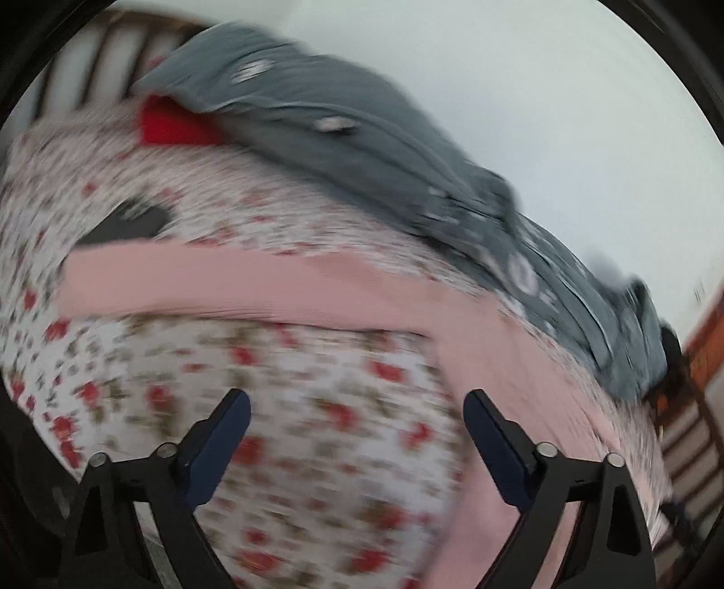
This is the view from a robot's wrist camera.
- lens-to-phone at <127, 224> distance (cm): 20.1
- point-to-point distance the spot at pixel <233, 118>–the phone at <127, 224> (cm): 40.7
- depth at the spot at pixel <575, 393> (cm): 40.4
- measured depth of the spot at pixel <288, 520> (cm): 11.8
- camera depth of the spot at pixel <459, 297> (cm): 42.0
